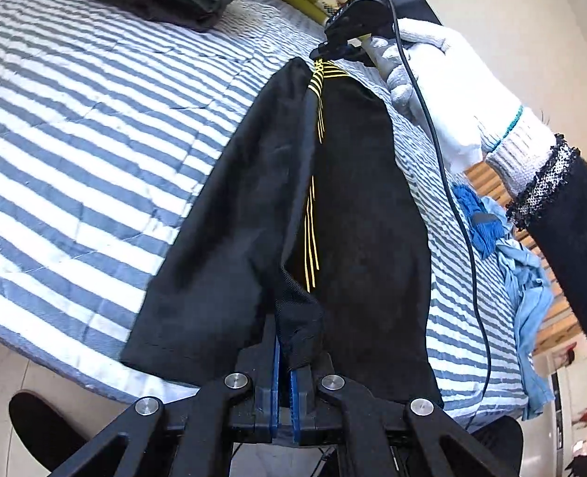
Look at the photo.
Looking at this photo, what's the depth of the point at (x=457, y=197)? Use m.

0.69

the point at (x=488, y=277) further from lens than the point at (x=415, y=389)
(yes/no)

Yes.

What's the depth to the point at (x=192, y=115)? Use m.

0.25

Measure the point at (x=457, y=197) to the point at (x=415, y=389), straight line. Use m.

0.64

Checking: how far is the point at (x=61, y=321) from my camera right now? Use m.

0.10

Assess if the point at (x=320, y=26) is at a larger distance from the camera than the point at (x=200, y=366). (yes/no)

Yes.

